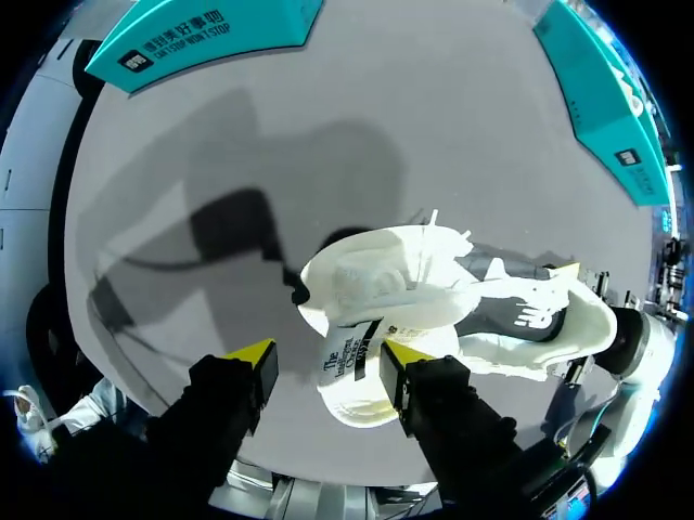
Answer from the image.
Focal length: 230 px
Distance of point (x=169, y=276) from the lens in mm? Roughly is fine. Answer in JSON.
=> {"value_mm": 223}
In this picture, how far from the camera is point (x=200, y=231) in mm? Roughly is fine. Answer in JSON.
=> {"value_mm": 214}
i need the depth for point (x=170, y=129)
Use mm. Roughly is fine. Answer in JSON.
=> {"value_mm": 206}
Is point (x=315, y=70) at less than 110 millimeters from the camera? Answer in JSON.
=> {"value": false}
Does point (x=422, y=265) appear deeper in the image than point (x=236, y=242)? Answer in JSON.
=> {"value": false}
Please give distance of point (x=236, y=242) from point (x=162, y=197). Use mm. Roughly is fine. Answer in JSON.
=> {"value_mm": 132}
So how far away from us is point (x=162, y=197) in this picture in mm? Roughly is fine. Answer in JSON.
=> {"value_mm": 215}
